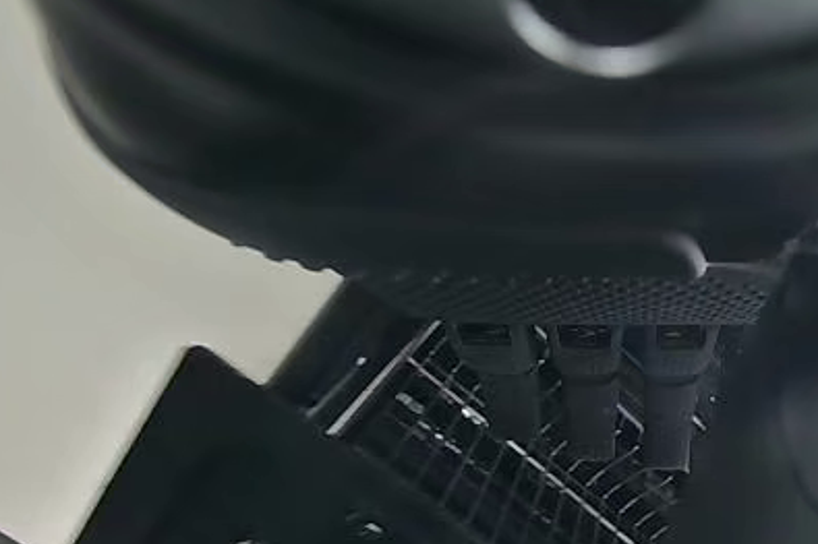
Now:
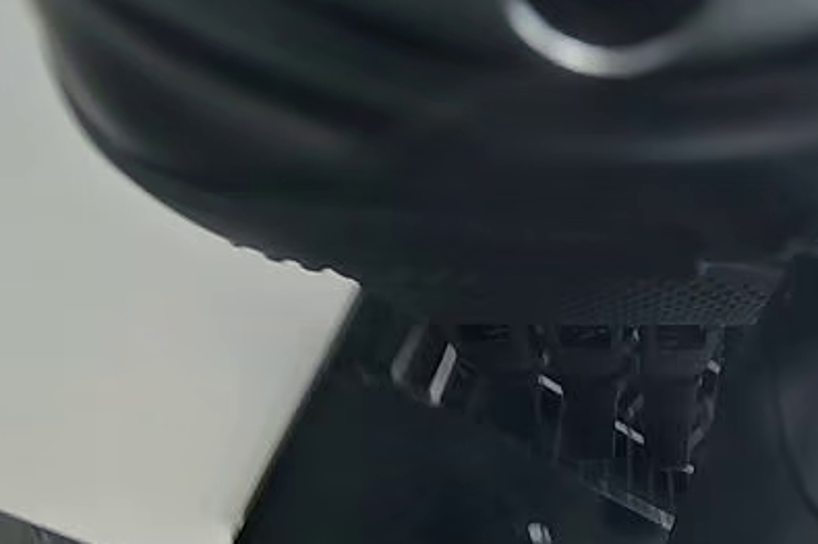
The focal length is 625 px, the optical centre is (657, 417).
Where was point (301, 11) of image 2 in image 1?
on the gripper
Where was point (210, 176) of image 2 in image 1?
on the gripper
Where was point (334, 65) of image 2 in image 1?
on the gripper
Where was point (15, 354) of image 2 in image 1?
out of view
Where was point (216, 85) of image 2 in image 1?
on the gripper
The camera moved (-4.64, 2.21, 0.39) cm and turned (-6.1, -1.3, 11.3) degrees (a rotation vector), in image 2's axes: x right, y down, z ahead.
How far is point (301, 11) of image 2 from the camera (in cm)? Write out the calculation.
Same point in image 1: it moves with the camera, so can't triangulate
Depth ~ 4.4 cm
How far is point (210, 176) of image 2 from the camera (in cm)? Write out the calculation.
Same point in image 1: it moves with the camera, so can't triangulate
Depth ~ 5.7 cm
